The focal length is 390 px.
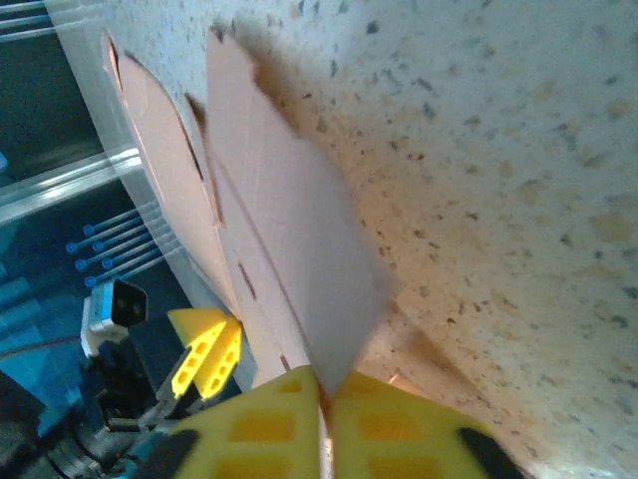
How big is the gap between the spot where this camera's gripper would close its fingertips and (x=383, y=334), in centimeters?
2.6

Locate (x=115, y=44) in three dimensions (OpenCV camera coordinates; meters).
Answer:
(-0.118, -0.114, 0.222)

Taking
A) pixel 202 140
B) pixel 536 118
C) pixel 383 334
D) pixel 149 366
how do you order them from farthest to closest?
pixel 149 366 > pixel 202 140 > pixel 383 334 > pixel 536 118

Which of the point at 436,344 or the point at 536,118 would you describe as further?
the point at 436,344

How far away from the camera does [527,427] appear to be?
0.254 ft

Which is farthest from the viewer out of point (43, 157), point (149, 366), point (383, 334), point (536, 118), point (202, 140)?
point (43, 157)

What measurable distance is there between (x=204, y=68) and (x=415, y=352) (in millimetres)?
110

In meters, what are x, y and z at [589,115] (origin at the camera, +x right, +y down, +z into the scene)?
(0.030, -0.014, 0.043)

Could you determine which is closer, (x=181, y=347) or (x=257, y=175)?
(x=257, y=175)

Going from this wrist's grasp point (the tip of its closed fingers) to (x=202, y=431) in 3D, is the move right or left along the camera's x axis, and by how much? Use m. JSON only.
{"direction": "left", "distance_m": 0.021}

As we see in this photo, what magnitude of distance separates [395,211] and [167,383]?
23.9 cm

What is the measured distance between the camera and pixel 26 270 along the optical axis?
678 mm

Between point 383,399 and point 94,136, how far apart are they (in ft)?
2.509

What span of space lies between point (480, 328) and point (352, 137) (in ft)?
0.151

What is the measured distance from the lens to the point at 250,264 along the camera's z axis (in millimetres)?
171

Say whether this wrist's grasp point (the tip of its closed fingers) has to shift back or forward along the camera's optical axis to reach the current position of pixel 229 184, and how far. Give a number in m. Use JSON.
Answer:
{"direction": "forward", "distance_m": 0.052}

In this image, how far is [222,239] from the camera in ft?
0.676

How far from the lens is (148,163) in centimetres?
29.8

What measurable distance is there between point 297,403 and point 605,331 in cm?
5.1

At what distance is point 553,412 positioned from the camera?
69 millimetres

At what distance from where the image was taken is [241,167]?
12.7 cm

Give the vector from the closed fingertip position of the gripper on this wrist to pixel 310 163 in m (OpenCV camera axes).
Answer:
(-0.004, -0.054, 0.003)

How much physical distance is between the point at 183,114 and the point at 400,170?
0.133 metres

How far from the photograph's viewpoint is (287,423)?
0.231 feet

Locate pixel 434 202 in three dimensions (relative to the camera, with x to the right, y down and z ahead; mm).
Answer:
(20, -7, 70)

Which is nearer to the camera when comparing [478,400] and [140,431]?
[478,400]

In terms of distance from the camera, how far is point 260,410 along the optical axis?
71mm
